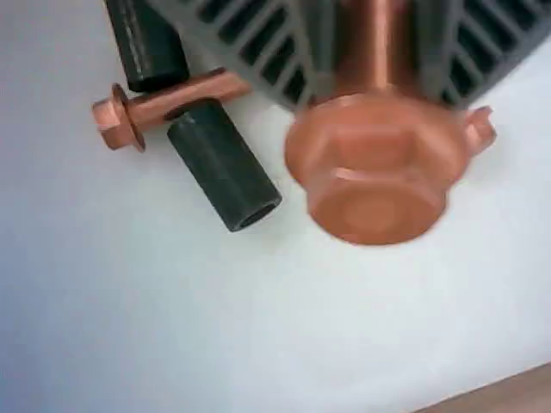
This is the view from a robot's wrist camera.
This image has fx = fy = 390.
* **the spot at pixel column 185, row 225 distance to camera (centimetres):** 24.1
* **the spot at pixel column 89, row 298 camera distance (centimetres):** 24.7
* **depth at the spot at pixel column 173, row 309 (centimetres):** 24.9
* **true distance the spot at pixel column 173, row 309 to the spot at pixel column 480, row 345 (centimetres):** 19.8
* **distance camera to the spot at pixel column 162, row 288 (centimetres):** 24.7
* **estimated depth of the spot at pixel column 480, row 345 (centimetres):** 25.1
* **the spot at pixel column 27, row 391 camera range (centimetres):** 25.6
